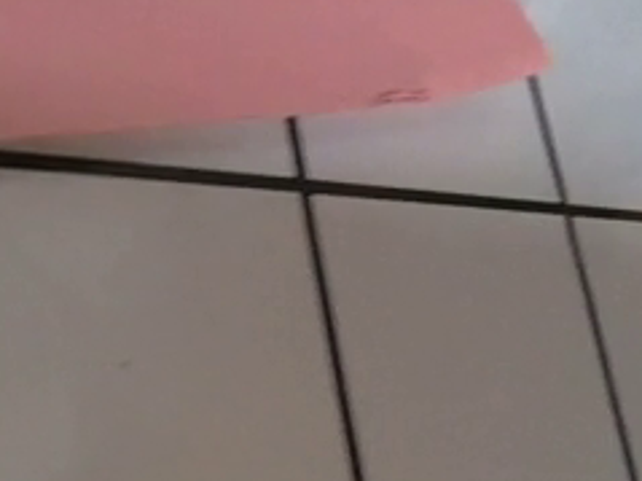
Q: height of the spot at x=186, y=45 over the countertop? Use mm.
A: Roughly 0 mm
